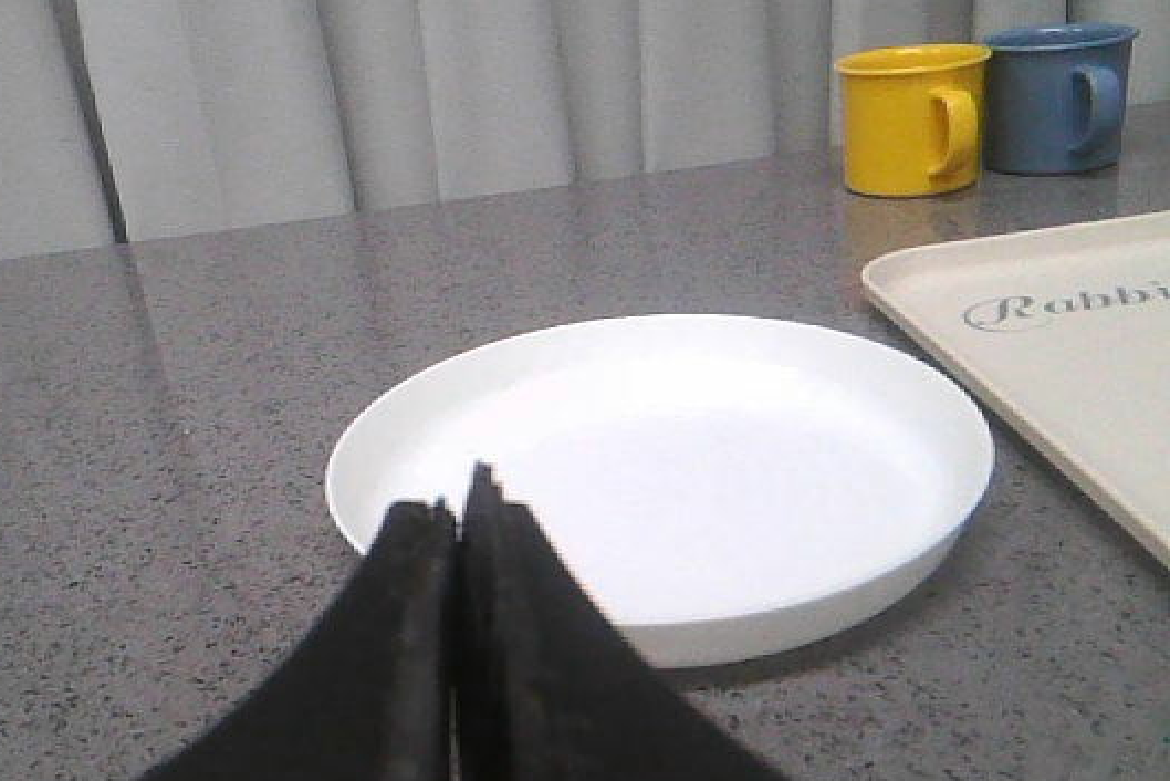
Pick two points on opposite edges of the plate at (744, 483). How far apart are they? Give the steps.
Real span ≈ 17.3 cm
Opposite edges: (326, 490), (983, 490)
Span in the image = 983 − 326 = 657 px
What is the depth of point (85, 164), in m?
0.70
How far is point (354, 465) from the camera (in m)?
0.34
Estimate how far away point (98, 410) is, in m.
0.45
